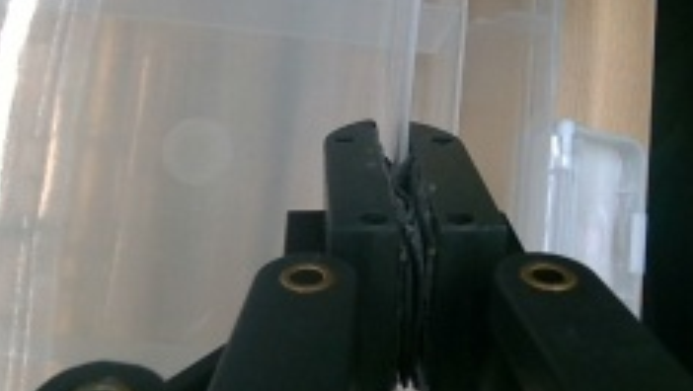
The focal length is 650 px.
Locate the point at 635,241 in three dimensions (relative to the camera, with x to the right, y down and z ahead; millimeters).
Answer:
(94, 15, 211)

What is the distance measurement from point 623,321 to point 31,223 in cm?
22.6

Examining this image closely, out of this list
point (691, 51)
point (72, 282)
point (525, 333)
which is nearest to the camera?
point (525, 333)

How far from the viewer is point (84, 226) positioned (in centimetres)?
24.4

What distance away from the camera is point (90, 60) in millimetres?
248

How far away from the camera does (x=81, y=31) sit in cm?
24.9

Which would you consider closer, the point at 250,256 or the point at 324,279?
the point at 324,279

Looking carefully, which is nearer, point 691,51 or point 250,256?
point 250,256

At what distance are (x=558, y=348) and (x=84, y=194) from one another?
0.217 m

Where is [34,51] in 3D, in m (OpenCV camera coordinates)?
(-0.120, -0.055, 0.245)

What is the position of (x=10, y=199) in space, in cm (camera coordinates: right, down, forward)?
(-12.6, 0.2, 23.9)

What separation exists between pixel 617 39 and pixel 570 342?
0.259 metres

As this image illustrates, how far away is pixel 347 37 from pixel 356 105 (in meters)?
0.028

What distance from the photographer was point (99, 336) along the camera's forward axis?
24.0cm

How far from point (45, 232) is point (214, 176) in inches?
2.62

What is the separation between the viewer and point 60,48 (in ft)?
0.810

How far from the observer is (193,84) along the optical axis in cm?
25.2

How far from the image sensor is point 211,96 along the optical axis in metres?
0.251

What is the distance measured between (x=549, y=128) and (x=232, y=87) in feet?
0.412

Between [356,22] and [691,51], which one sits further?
[691,51]

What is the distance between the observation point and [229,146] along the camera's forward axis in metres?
0.249

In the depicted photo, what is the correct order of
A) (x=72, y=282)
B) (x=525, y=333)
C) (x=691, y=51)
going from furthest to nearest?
(x=691, y=51) → (x=72, y=282) → (x=525, y=333)

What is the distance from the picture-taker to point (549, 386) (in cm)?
6.3
